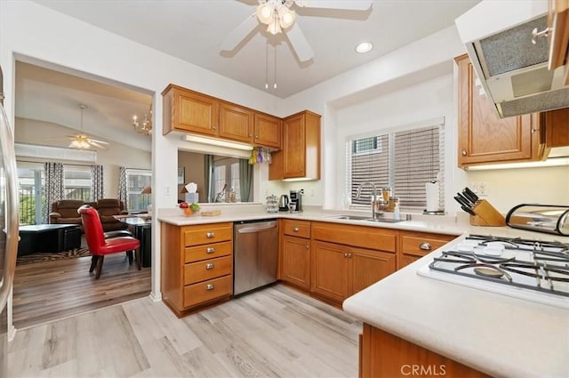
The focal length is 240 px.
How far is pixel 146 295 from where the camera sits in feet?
8.75

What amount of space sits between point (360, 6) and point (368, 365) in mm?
1841

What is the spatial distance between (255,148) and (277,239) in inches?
52.1

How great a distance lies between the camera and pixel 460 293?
0.63m

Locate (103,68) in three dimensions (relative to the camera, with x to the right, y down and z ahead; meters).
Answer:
(-1.72, -1.14, 2.30)

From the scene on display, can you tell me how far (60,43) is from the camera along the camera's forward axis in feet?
6.89

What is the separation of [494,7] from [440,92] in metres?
2.19

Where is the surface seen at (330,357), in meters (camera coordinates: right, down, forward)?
(0.32, 1.16, 1.68)

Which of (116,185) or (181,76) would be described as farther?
(116,185)

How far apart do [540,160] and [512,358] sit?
1.96 m

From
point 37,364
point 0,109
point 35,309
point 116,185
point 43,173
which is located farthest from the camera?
point 116,185

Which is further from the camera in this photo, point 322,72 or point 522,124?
point 322,72

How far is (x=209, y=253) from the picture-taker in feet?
7.67

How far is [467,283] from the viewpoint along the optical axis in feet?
2.20

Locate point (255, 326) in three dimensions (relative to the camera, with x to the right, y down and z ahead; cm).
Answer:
(-24, 116, 205)

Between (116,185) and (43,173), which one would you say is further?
(116,185)

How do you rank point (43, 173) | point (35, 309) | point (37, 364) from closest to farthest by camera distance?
point (37, 364) → point (35, 309) → point (43, 173)

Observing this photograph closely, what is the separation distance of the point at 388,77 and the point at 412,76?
23 centimetres

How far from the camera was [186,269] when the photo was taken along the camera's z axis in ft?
7.18

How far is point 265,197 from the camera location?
3.63 m

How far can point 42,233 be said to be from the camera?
4348 mm

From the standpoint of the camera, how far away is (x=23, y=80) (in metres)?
3.58

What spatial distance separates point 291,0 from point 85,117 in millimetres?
6402
